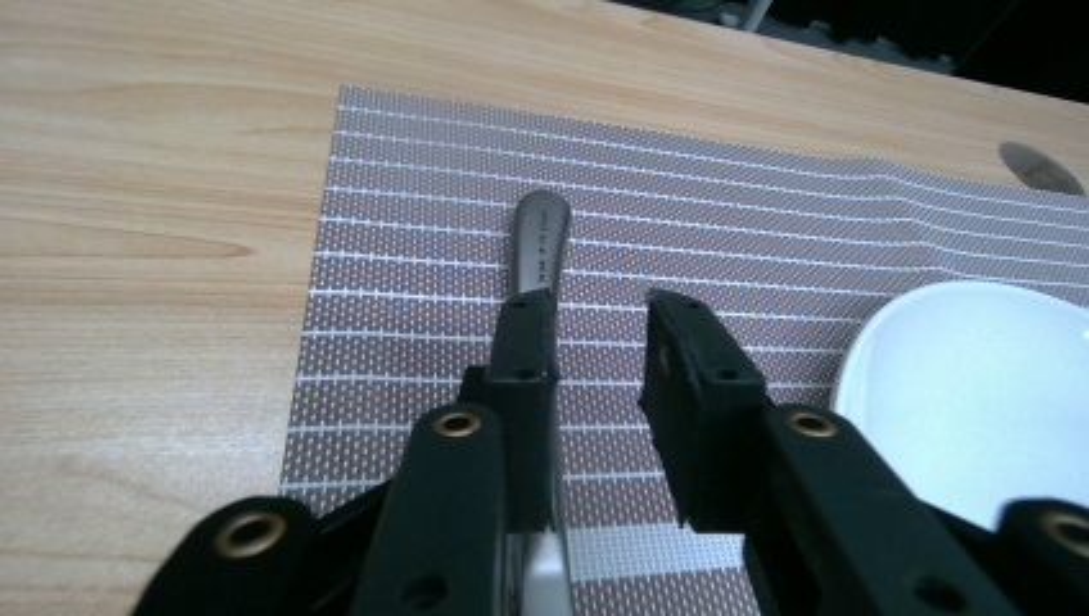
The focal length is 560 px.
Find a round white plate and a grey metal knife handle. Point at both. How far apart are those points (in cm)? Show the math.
Round white plate: at (961, 383), depth ≈ 18.0 cm
Grey metal knife handle: at (543, 214), depth ≈ 17.2 cm
Difference across the image ≈ 14.7 cm
Depth difference = 18.0 − 17.2 = 0.8 cm
Straight-line distance = √(difference across the image² + depth difference²) = √(14.7² + 0.8²) = 14.7 cm
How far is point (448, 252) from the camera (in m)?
0.164
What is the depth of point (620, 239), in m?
0.186
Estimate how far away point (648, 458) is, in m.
0.143
